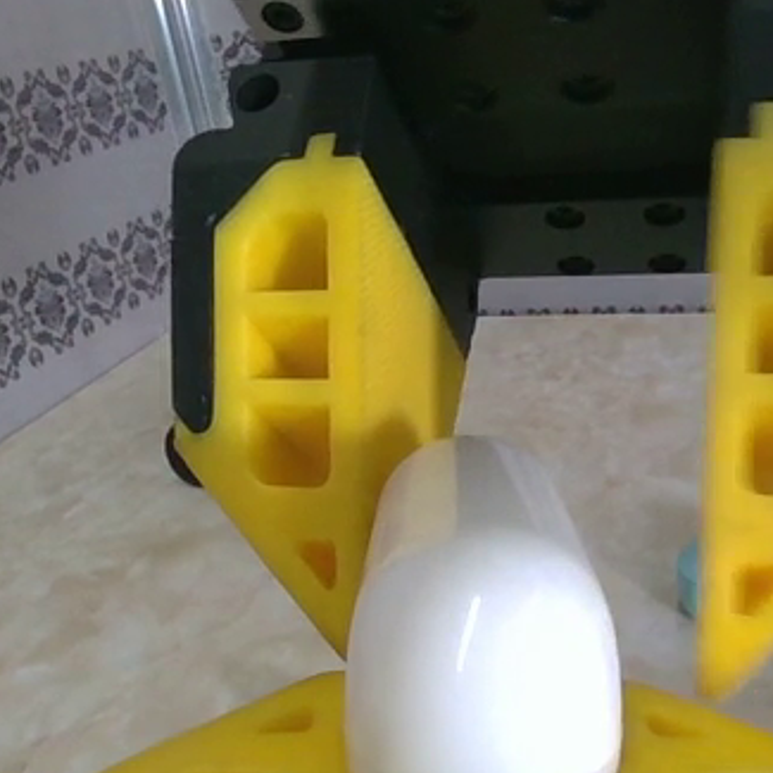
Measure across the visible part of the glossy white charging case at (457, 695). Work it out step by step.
Actual size ≈ 2.0 cm
Edges: (346, 695), (621, 695)
Size in the image = 621 - 346 = 275 px
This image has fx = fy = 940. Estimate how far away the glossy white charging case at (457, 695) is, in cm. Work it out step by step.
Distance from the camera = focal length * actual size / size in the image = 940 * 2.0 / 275 = 6.8 cm
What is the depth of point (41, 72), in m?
0.705
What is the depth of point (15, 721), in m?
0.396
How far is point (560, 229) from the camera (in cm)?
15.8
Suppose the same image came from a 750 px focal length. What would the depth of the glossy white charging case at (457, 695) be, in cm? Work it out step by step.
Distance from the camera = focal length * actual size / size in the image = 750 * 2.0 / 275 = 5.5 cm
